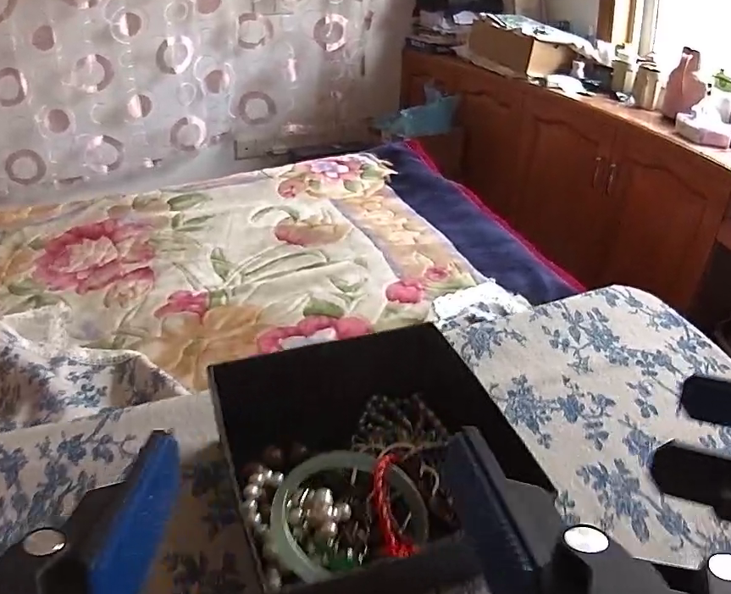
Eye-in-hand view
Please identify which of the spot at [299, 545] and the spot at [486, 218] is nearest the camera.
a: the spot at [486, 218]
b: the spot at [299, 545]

b

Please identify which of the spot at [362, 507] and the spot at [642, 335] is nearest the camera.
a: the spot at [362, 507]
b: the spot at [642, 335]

a

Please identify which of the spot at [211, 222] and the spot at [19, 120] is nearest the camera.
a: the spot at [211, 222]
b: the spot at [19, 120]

a

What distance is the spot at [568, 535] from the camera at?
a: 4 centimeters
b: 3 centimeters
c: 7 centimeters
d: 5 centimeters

c

